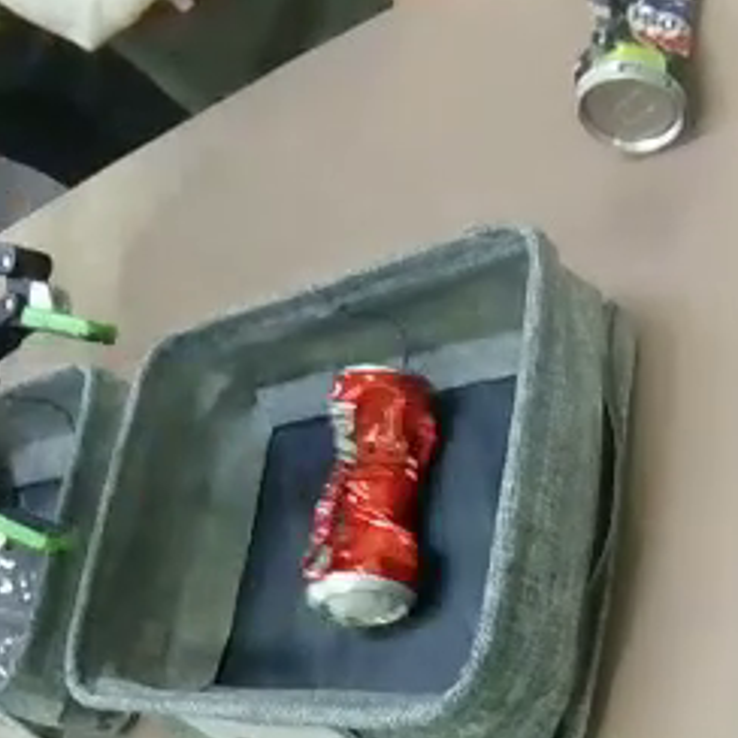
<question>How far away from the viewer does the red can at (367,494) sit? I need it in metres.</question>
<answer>0.515 m</answer>
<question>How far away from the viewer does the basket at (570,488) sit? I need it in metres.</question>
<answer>0.420 m</answer>
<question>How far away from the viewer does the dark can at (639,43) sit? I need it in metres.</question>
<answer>0.500 m</answer>
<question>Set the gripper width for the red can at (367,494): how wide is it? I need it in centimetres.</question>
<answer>4.6 cm</answer>
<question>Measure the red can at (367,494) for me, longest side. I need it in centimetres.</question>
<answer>12.6 cm</answer>
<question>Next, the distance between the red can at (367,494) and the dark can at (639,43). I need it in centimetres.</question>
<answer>27.0 cm</answer>
